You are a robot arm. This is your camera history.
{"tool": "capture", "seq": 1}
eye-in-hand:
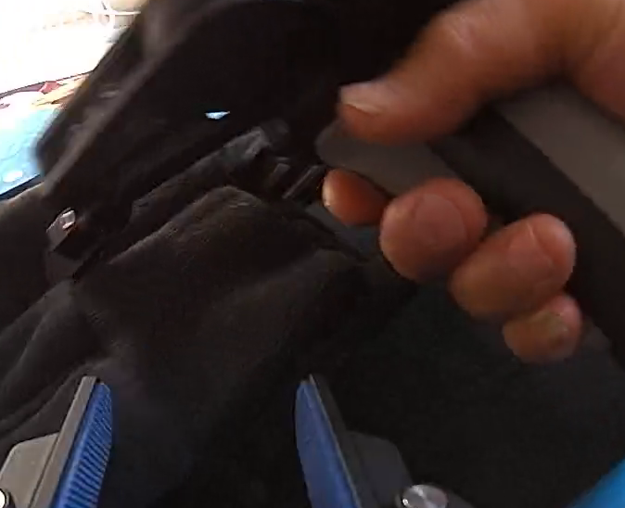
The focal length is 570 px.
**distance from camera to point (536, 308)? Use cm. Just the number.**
11.0

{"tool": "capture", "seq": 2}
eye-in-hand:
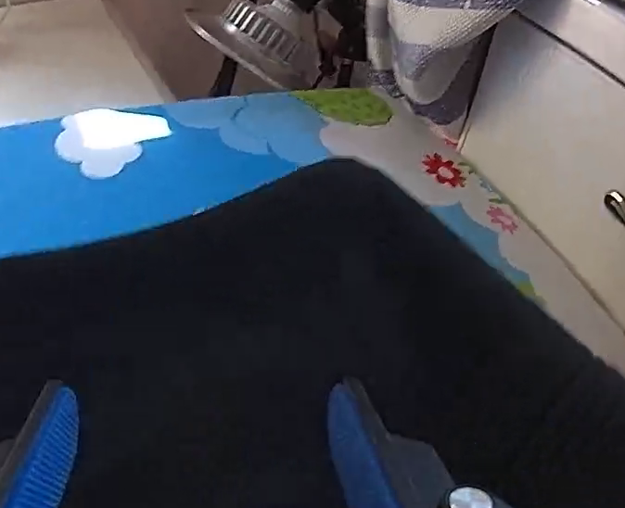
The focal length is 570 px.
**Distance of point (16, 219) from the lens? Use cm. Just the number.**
30.7

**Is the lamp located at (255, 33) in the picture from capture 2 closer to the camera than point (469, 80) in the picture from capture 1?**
No

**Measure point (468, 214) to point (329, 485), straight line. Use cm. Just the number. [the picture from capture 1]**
5.8

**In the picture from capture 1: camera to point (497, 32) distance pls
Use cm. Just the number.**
10.4

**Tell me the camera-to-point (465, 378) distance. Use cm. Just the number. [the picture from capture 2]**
20.1

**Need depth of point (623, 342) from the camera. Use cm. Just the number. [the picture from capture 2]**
34.4

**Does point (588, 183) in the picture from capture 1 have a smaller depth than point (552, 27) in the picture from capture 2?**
Yes

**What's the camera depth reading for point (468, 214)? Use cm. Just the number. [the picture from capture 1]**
11.0

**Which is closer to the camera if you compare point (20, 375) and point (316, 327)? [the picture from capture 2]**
point (20, 375)

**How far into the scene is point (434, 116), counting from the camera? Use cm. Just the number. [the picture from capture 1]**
10.8

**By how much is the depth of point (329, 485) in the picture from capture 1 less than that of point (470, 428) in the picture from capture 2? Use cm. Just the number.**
10.3

